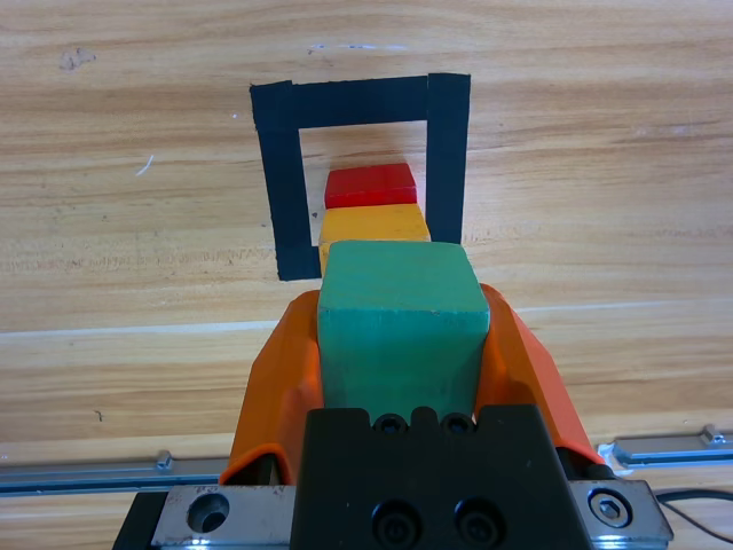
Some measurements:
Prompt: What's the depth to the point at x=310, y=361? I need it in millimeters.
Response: Roughly 107 mm.

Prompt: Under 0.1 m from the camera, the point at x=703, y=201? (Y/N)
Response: N

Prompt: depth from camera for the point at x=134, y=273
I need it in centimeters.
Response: Approximately 25.4 cm.

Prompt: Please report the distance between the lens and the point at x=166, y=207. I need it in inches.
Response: Looks like 9.3 in.

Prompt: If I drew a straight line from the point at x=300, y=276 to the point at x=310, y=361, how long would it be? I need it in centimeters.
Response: Around 15.3 cm, point to point.

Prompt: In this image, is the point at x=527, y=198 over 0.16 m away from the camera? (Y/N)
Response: Y

